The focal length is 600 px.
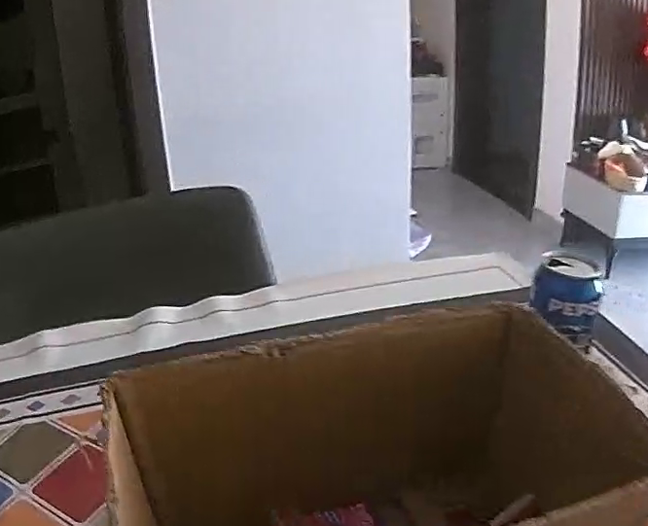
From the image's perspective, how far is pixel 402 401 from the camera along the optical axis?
335 mm

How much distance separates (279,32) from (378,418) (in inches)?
45.28

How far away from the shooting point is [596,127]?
2455mm

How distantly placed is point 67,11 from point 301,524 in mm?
1411

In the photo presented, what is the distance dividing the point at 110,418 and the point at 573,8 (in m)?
2.617

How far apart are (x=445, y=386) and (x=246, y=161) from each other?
1.129 meters

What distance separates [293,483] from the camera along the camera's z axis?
0.337 metres

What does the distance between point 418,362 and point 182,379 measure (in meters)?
0.129

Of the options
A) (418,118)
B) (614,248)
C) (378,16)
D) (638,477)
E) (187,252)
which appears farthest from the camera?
(418,118)

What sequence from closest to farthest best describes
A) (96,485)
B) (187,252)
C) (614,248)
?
(96,485), (187,252), (614,248)

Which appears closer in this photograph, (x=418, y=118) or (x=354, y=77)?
(x=354, y=77)

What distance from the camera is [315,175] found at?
146.1 cm

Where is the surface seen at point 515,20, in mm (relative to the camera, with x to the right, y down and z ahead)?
(997, -1337, 2919)

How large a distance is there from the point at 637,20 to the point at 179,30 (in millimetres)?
2052

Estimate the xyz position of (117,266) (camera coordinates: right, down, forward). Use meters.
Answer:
(-0.241, -0.002, 0.674)

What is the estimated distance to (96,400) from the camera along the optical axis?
20.22 inches

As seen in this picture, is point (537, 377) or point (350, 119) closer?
point (537, 377)

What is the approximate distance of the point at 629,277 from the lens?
231.3 centimetres

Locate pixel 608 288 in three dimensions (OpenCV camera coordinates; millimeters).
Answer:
(1144, 59, 2232)

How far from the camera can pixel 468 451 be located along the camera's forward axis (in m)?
0.371

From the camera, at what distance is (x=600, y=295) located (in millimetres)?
467

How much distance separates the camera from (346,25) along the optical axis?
1.331 meters

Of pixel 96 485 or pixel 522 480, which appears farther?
pixel 96 485
